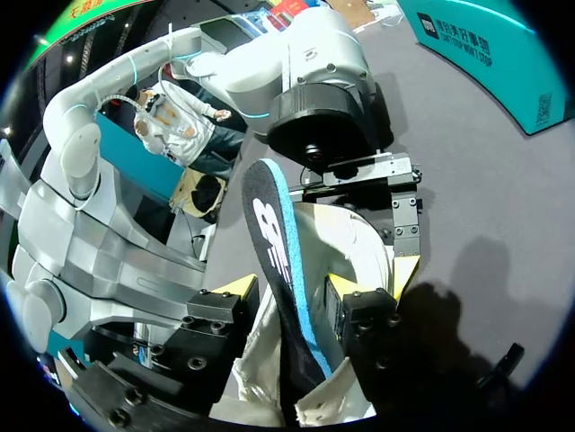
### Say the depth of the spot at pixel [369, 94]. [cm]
Around 16.8 cm.

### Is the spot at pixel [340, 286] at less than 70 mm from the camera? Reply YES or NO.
NO.

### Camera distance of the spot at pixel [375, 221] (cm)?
About 19.2 cm.

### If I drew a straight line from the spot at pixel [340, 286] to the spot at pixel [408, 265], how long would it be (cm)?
roughly 6.1 cm

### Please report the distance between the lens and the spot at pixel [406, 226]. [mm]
123 mm from the camera.

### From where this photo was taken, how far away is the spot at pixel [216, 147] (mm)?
It's 1286 mm away.

